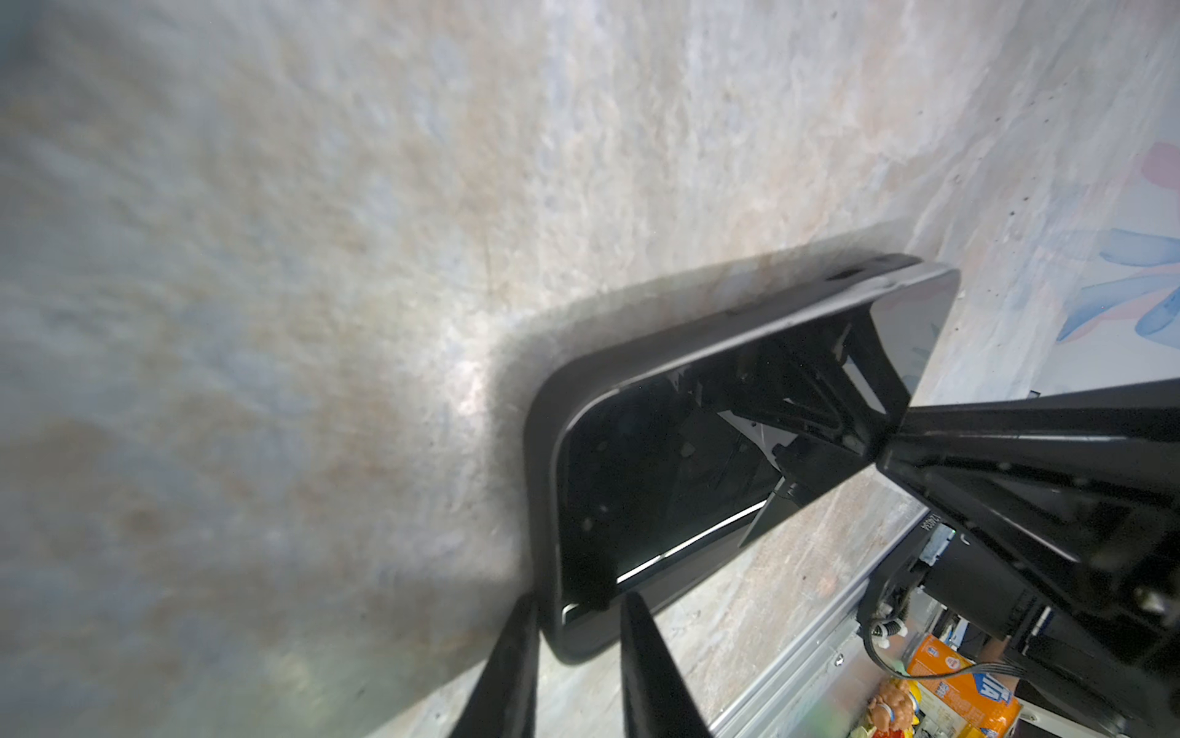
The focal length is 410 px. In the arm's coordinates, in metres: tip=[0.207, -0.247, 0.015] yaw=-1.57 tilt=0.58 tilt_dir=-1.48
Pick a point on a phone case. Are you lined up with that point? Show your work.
Phone case: at (542, 460)
Going straight down, the gripper lands at: (574, 616)
Error right in the image ≈ -0.009 m
Error up in the image ≈ 0.045 m
Image right, in the arm's axes = (cos(yaw), sin(yaw)) = (cos(-1.57), sin(-1.57)) = (0.001, -1.000)
Image up, in the arm's axes = (-sin(yaw), cos(yaw)) = (1.000, 0.001)
Move = error right × image right + error up × image up = -0.009 × (0.001, -1.000) + 0.045 × (1.000, 0.001) = (0.045, 0.009) m
Target = tip + move = (0.207, -0.247) + (0.045, 0.009) = (0.252, -0.238) m
Distance to move = √(0.045² + 0.009²) = 0.046 m
Lined up (within 0.02 m)? 0.046 ≥ 0.02, so no
